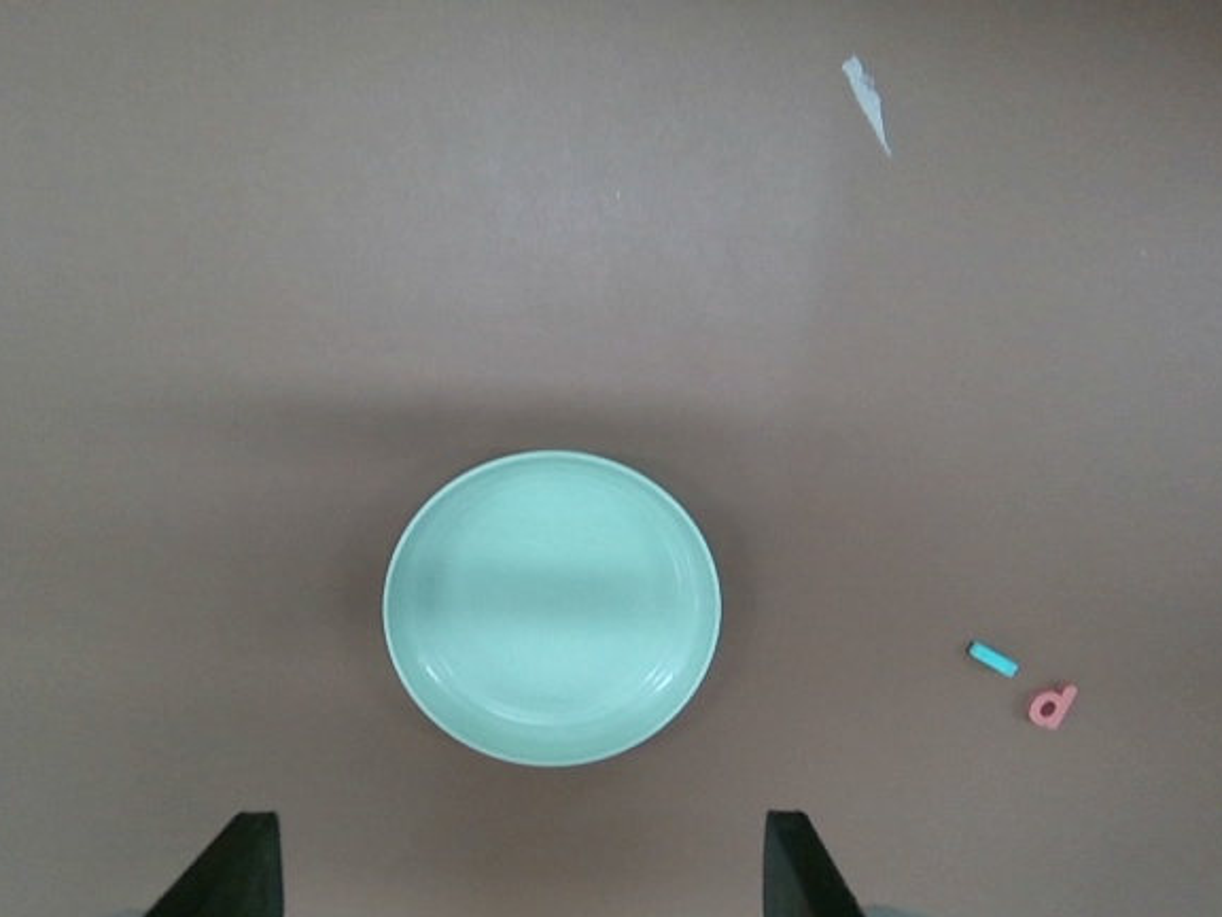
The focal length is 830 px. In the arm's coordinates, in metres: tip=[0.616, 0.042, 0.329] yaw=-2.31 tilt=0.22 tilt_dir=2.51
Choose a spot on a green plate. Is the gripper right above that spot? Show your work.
Green plate: pixel (554, 595)
Spot straight below the gripper: (544, 458)
Error right in the image ~ 0.003 m
Error up in the image ~ -0.088 m
Image right, in the arm's axes = (cos(yaw), sin(yaw)) = (cos(-2.31), sin(-2.31)) = (-0.674, -0.739)
Image up, in the arm's axes = (-sin(yaw), cos(yaw)) = (0.739, -0.674)
Move = error right * image right + error up * image up = 0.003 * (-0.674, -0.739) + (-0.088) * (0.739, -0.674) = (-0.067, 0.057) m
New position = tip + move = (0.616, 0.042) + (-0.067, 0.057) = (0.549, 0.099) m
Length of the move = sqrt((-0.067)**2 + 0.057**2) = 0.088 m
Lined up (within 0.02 m)? 0.088 >= 0.02, so no
